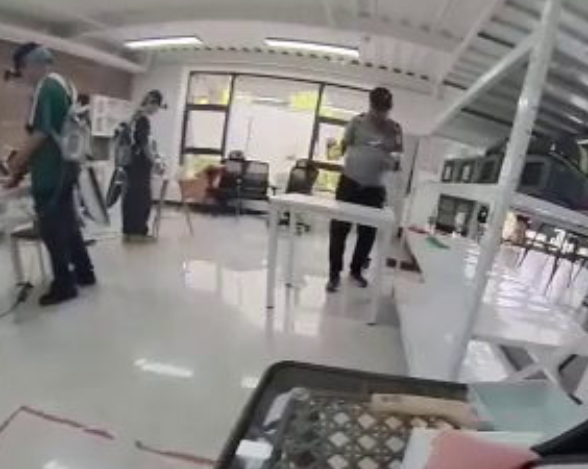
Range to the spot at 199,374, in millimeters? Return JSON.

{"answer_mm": 1537}

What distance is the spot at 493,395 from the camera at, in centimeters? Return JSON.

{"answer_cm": 40.2}

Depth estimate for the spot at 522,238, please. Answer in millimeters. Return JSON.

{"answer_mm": 3214}

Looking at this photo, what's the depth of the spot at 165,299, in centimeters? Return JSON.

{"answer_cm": 236.1}

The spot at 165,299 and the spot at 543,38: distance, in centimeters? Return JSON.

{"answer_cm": 249.2}

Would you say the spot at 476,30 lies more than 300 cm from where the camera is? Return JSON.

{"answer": false}

